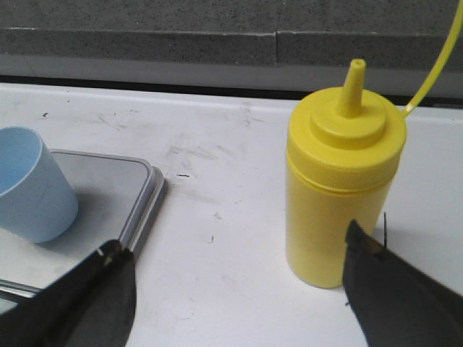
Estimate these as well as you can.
For the cup to get to the yellow seasoning bottle, it must be dragged across the image to the right.
the depth move for the yellow seasoning bottle to reach the cup, relative to the camera, is farther
Along the image's vertical axis, the yellow seasoning bottle is displaced from the cup in this direction: up.
